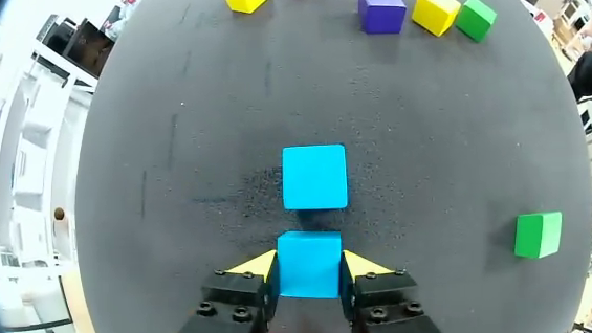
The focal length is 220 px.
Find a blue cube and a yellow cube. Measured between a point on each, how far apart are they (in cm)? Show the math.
Blue cube: at (313, 170), depth ≈ 10.5 cm
Yellow cube: at (435, 13), depth ≈ 12.1 cm
Difference across the image ≈ 16.0 cm
Depth difference = 12.1 − 10.5 = 1.6 cm
Straight-line distance = √(difference across the image² + depth difference²) = √(16.0² + 1.6²) = 16.1 cm
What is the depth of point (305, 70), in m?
0.149
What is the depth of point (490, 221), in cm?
11.2
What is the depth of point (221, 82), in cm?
15.8
